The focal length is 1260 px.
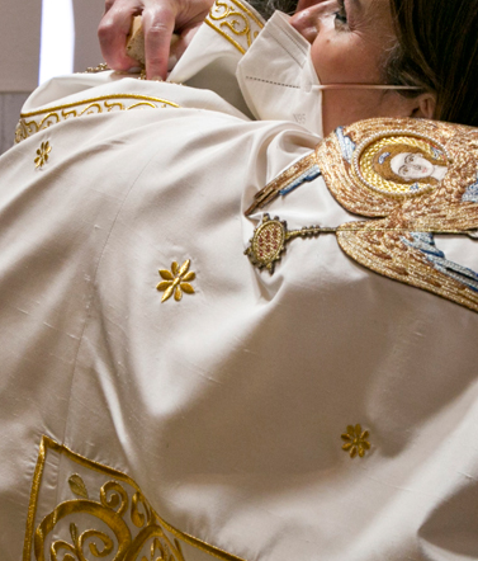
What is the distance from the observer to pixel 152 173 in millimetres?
1271

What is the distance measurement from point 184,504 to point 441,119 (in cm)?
54

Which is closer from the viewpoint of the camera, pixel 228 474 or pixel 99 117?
pixel 228 474

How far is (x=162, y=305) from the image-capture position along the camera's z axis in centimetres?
120

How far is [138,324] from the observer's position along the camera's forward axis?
1.20 meters

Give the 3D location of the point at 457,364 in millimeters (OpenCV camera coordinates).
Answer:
(186, 72, 1070)

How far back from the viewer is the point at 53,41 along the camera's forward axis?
3.73 metres

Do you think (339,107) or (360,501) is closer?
(360,501)

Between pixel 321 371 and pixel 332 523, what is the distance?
5.1 inches

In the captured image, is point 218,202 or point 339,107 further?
point 339,107

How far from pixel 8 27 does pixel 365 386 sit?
1767 mm

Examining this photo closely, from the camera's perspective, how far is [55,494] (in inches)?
49.8

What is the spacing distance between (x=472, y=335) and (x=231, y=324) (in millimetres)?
219

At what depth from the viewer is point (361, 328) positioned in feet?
3.61

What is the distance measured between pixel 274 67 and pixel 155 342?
57 centimetres

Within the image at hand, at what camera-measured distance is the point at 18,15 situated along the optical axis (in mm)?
2658

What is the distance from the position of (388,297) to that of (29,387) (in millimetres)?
413

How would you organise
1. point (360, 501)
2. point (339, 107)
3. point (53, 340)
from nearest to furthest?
1. point (360, 501)
2. point (53, 340)
3. point (339, 107)

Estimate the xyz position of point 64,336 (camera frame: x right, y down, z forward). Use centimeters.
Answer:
(-17, 6, 129)

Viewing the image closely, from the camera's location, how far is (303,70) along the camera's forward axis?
162 cm

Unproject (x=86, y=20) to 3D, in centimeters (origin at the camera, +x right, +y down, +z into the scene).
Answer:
(-46, -78, 380)

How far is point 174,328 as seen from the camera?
1.18 meters

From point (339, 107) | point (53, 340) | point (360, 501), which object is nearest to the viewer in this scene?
point (360, 501)
